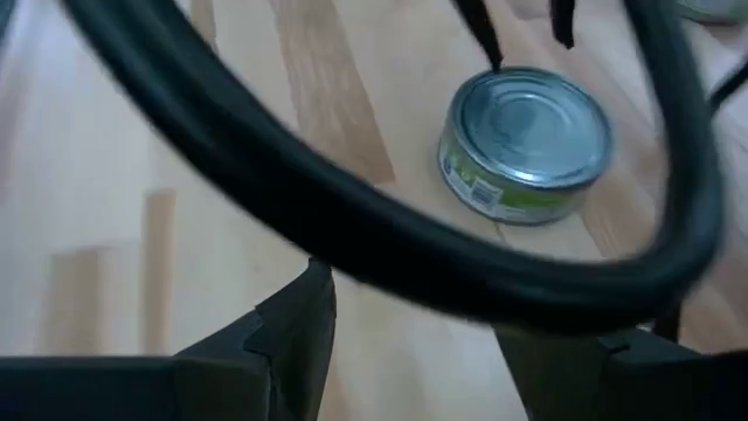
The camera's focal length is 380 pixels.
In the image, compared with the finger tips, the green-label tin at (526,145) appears higher.
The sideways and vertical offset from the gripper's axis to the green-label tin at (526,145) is 6 centimeters to the right and 2 centimeters up.
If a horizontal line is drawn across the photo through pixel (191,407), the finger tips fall above it.
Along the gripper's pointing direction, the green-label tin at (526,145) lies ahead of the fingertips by 9 centimeters.
